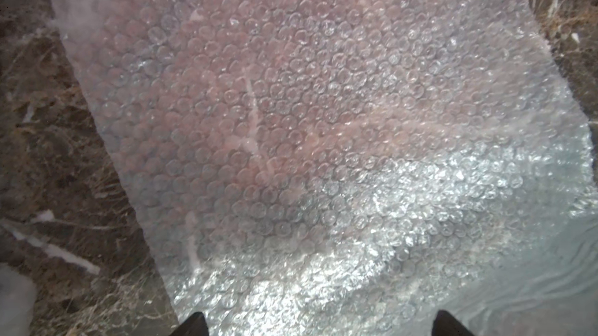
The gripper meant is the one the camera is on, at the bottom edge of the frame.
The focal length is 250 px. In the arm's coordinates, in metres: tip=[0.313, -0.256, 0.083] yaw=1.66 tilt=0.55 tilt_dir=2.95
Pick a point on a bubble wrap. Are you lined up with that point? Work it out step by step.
Bubble wrap: at (316, 143)
Going straight down, the gripper lands at: (302, 274)
Error right in the picture: about 0.009 m
Error up in the picture: about 0.080 m
Picture right, in the arm's axes = (cos(yaw), sin(yaw)) = (cos(1.66), sin(1.66)) = (-0.089, 0.996)
Picture up, in the arm's axes = (-sin(yaw), cos(yaw)) = (-0.996, -0.089)
Move = error right * picture right + error up * picture up = 0.009 * (-0.089, 0.996) + 0.080 * (-0.996, -0.089) = (-0.080, 0.002) m
Target = tip + move = (0.313, -0.256) + (-0.080, 0.002) = (0.233, -0.254) m
Distance to move = sqrt((-0.080)^2 + 0.002^2) = 0.080 m
Lined up (within 0.02 m)? 0.080 >= 0.02, so no
